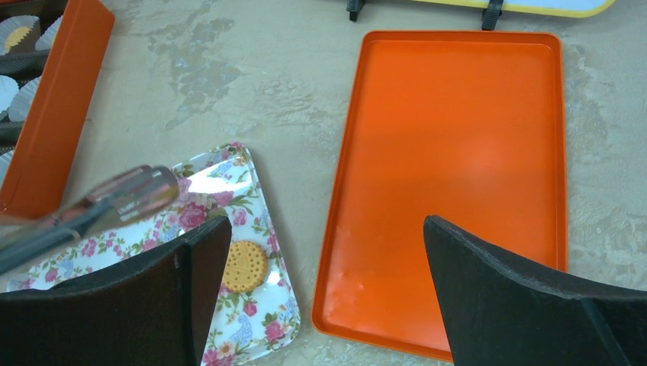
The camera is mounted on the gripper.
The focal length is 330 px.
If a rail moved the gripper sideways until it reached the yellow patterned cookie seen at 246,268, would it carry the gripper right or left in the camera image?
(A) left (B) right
(A) left
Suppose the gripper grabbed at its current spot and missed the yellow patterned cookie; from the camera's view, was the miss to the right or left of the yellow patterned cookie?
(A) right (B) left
(A) right
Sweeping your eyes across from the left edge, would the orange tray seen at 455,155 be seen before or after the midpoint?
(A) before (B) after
(B) after
